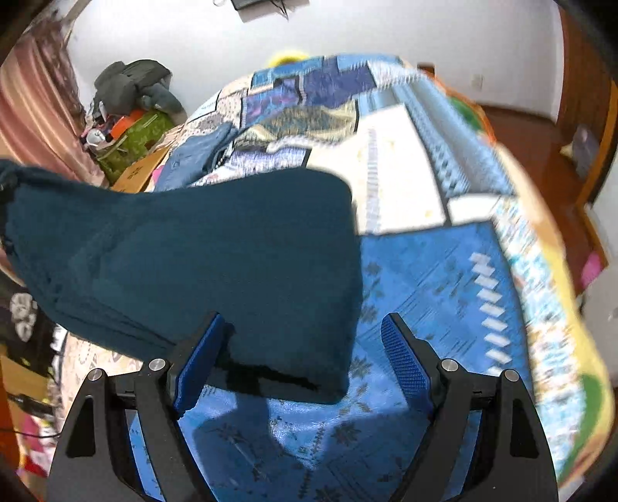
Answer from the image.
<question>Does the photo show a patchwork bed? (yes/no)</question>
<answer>yes</answer>
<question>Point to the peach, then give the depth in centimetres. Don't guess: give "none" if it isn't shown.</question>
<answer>none</answer>
